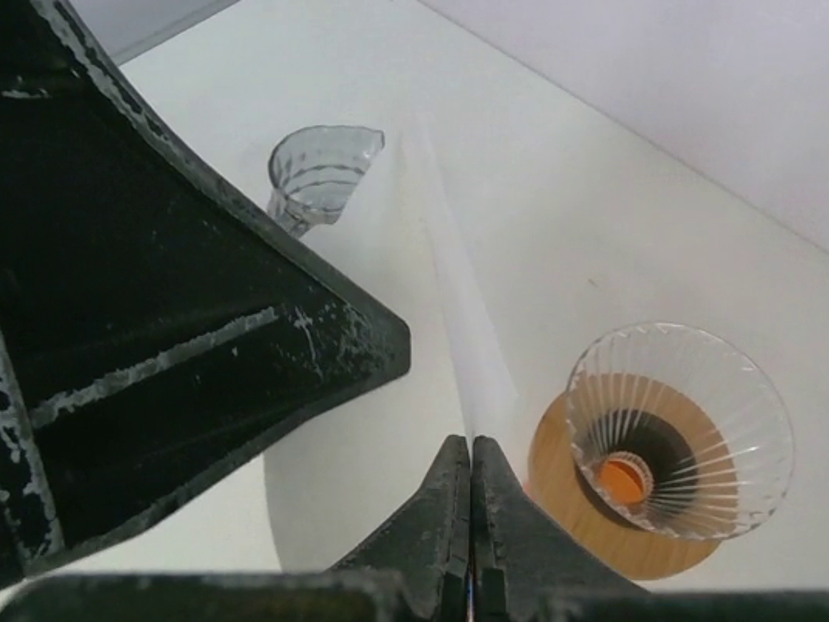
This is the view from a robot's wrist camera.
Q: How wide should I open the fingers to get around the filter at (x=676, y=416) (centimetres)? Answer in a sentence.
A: Width-wise, the filter at (x=676, y=416) comes in at 9 cm.
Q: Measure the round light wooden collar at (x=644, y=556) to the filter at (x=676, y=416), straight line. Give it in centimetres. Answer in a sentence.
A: The Euclidean distance from the round light wooden collar at (x=644, y=556) to the filter at (x=676, y=416) measures 6 cm.
